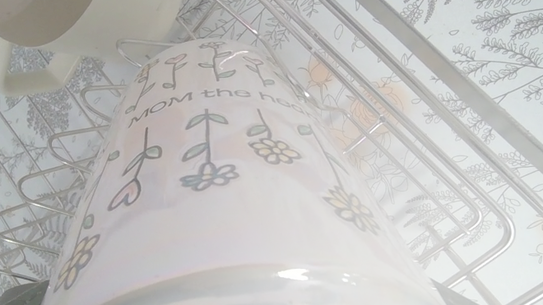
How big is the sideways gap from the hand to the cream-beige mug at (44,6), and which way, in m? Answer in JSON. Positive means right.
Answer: {"right_m": -0.078}
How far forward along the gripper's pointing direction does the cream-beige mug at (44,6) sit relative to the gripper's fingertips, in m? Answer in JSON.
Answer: {"value_m": 0.085}
